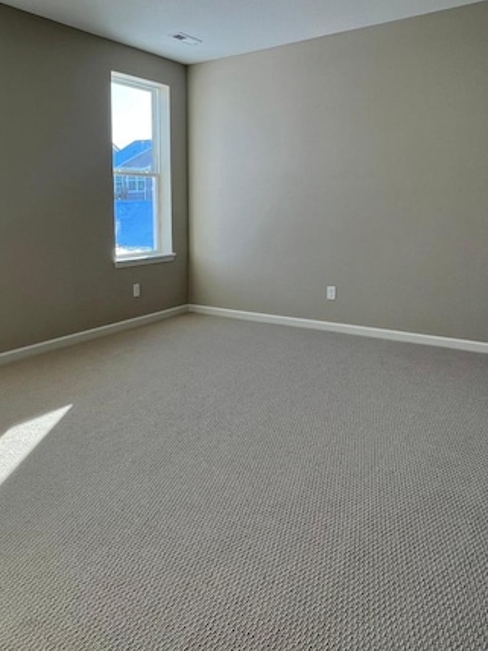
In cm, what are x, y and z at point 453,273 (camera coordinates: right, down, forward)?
(159, -44, 448)

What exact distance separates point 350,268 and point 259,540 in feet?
10.8

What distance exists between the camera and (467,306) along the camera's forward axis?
14.7 ft

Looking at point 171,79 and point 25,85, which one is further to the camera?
point 171,79

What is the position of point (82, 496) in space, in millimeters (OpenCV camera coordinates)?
(-677, 695, 2187)

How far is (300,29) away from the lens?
4.33 m

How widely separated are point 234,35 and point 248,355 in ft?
8.76

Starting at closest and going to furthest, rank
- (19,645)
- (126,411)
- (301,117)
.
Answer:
1. (19,645)
2. (126,411)
3. (301,117)

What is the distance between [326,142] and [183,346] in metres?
2.17

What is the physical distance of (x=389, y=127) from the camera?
14.7 feet

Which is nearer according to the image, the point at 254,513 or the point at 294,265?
the point at 254,513

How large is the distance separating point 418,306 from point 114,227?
8.77 feet

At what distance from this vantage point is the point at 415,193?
4.50 m

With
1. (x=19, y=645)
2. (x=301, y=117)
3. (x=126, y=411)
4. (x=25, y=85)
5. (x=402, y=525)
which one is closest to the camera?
(x=19, y=645)

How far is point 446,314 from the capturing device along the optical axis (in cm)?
458

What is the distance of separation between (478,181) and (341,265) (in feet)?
4.05

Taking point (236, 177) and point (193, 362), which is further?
point (236, 177)

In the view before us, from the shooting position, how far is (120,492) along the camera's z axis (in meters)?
2.24

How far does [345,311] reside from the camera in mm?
4993

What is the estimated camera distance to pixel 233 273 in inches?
215

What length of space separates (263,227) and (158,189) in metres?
1.13

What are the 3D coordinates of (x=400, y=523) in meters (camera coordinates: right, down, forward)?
(0.55, 0.72, 2.14)

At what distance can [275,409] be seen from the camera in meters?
3.18
